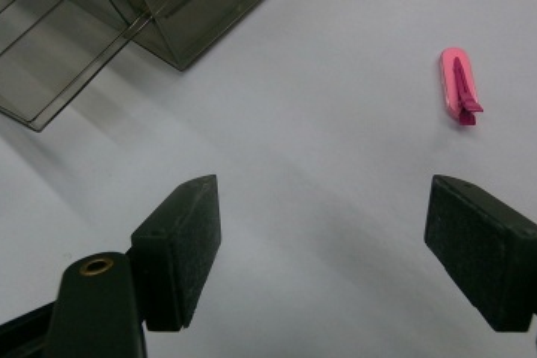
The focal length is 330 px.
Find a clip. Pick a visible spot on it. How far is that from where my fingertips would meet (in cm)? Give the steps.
Where the fingertips would meet: at (323, 197), depth ~ 11.2 cm
Clip: at (457, 84), depth ~ 16.8 cm
Ahead = object depth - fingertip depth = 16.8 - 11.2 = 5.6 cm
Right of the fingertips ~ 7.4 cm
Down from the fingertips ~ -5.6 cm
Distance = sqrt(ahead**2 + right**2 + down**2) = sqrt(5.6**2 + 7.4**2 + (-5.6)**2) = 10.8 cm
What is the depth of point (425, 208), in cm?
15.0
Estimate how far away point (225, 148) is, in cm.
16.9
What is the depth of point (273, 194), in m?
0.157
